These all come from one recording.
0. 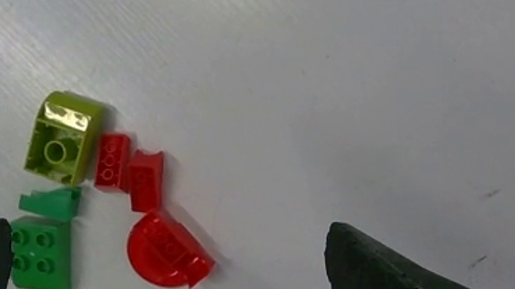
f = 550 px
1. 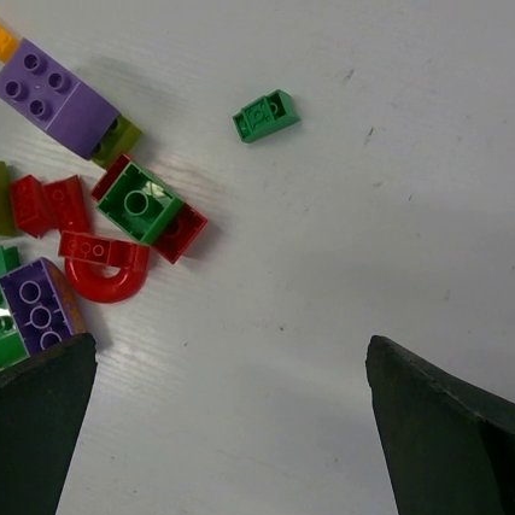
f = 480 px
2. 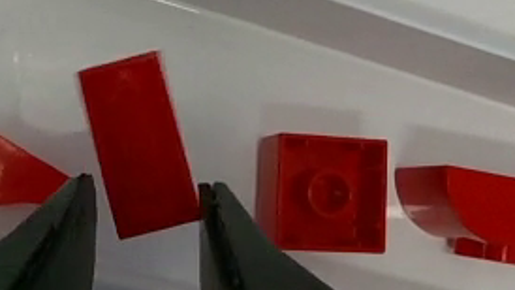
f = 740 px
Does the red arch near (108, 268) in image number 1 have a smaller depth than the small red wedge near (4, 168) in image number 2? Nope.
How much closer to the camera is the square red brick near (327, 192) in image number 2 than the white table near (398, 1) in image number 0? 0.076 m.
